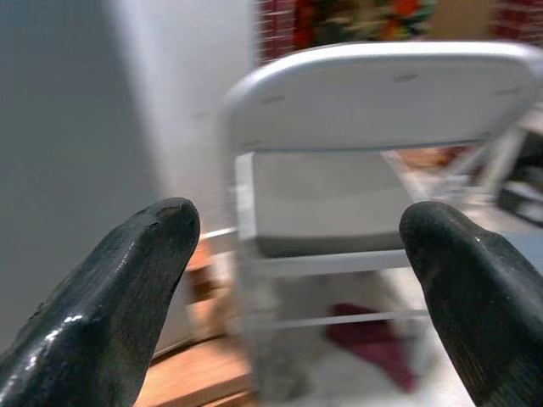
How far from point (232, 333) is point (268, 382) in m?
0.207

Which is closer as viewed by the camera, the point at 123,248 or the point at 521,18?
the point at 123,248

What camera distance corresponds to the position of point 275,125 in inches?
16.39

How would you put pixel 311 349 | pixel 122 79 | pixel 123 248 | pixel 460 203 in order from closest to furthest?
pixel 123 248, pixel 122 79, pixel 460 203, pixel 311 349

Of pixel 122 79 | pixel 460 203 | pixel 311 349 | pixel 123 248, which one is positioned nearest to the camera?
pixel 123 248

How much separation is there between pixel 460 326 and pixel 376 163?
2.569 ft

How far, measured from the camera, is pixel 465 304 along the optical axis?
7.2 centimetres

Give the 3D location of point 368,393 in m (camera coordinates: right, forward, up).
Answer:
(0.237, 0.816, -0.474)

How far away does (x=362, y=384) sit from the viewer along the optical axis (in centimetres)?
83.2

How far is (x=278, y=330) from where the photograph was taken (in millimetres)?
935

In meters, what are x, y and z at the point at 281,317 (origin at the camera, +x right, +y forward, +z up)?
(0.030, 0.952, -0.334)

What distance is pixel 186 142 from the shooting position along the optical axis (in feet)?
2.913

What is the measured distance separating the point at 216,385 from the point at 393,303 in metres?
0.586

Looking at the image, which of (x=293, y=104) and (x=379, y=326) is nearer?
(x=293, y=104)

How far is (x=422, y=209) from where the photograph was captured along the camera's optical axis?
9.3cm

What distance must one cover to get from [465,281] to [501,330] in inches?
0.48

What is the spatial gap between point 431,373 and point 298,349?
0.339 m

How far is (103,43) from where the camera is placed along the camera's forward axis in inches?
12.58

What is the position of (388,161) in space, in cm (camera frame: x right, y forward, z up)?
(28.6, 82.5, 8.9)

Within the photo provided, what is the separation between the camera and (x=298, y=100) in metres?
0.381

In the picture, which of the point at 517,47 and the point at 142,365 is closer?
the point at 142,365

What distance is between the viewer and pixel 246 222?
64.1 centimetres

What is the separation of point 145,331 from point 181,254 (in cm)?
2.4
